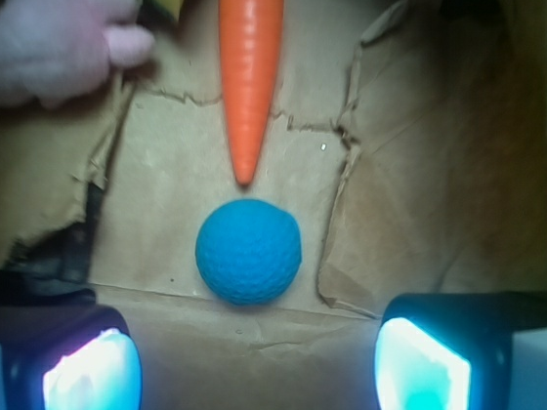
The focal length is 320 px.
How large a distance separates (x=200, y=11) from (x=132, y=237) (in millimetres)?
112

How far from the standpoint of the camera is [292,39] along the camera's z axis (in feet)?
0.512

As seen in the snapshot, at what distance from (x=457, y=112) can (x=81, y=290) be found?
0.187m

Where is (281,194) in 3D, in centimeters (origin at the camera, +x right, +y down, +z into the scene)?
(0.4, -0.5, 14.8)

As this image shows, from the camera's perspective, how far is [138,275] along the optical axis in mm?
133

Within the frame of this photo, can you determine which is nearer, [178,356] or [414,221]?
[178,356]

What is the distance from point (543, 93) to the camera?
0.408ft

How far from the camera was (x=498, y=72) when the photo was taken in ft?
0.476

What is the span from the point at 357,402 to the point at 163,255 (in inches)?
4.07

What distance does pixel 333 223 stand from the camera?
14.3cm

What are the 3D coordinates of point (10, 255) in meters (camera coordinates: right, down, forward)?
(-0.099, 0.019, 0.108)

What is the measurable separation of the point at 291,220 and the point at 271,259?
0.78 inches

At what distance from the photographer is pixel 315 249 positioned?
146 millimetres

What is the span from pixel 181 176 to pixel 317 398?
0.112 meters

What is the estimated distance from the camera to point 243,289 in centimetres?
11.2

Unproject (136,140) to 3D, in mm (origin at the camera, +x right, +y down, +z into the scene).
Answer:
(-61, -29, 139)

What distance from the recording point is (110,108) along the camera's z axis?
0.135m

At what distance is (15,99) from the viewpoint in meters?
0.118

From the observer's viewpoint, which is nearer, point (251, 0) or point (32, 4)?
point (32, 4)

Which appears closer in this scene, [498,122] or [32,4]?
[32,4]

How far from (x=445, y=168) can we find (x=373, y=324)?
0.262 feet
